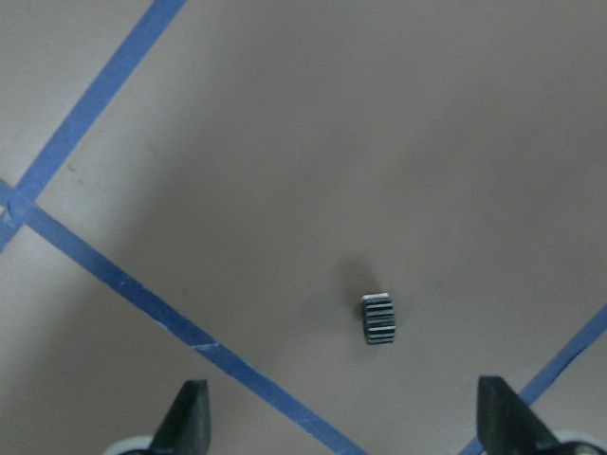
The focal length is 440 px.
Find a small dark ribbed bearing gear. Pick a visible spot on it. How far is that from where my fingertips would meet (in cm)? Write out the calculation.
Where the fingertips would meet: at (340, 386), depth ≈ 16.0 cm
Small dark ribbed bearing gear: at (377, 310), depth ≈ 20.3 cm
Forward = object depth − fingertip depth = 20.3 − 16.0 = 4.3 cm
Right of the fingertips ≈ 2.1 cm
Down from the fingertips ≈ -2.0 cm
Straight-line distance = √(forward² + right² + down²) = √(4.3² + 2.1² + (-2.0)²) = 5.2 cm
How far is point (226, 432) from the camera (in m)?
0.215
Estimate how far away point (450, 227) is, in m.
0.202
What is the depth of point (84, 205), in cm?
19.3
